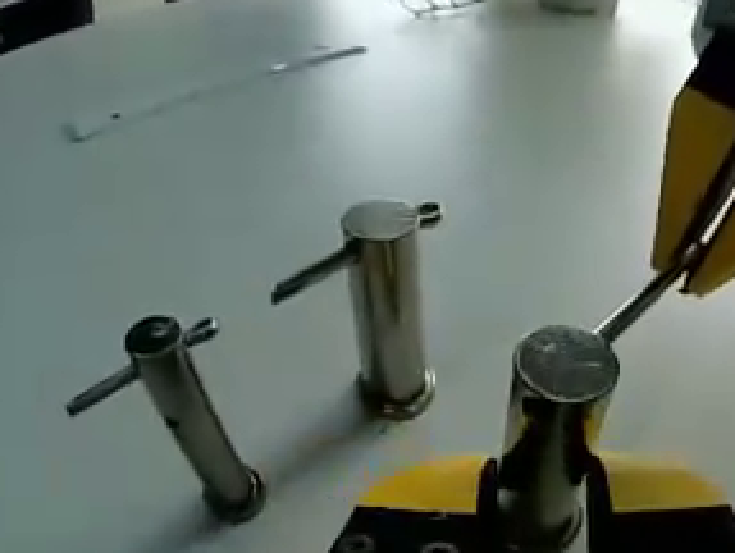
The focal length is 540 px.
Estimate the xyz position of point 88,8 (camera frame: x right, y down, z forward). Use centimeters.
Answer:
(-156.4, -126.9, 231.6)

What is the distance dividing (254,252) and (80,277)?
0.089 m

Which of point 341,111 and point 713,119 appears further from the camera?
point 341,111

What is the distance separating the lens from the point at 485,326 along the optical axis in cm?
19.6

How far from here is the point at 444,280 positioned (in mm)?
218

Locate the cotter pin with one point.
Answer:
[641,305]

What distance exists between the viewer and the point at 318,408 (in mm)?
172

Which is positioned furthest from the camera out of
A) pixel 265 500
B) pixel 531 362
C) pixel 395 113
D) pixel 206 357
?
pixel 395 113

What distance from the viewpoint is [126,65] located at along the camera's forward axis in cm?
52.7

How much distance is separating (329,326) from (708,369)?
14.0 centimetres

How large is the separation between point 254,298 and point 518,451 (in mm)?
138

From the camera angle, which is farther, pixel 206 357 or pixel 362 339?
pixel 206 357

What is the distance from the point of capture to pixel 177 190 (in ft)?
0.962

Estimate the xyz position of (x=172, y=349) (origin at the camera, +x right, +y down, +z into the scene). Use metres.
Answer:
(-0.041, 0.015, 0.106)

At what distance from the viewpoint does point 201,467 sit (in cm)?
12.8

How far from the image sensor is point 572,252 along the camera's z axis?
228mm

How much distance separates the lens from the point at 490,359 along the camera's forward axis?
7.19 inches

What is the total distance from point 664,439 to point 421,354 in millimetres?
81
